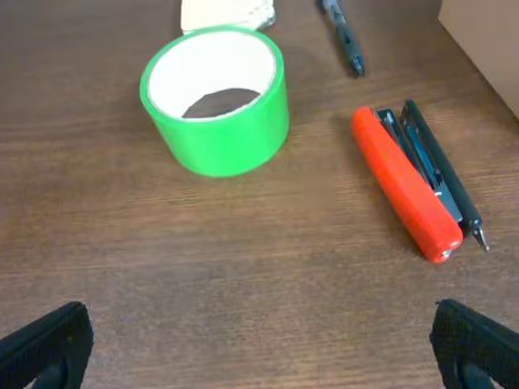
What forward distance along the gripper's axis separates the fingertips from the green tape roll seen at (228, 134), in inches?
4.8 in
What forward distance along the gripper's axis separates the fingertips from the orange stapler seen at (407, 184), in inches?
4.1 in
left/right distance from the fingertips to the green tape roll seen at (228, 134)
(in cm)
left: 2.1 cm
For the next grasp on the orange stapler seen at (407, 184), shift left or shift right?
right
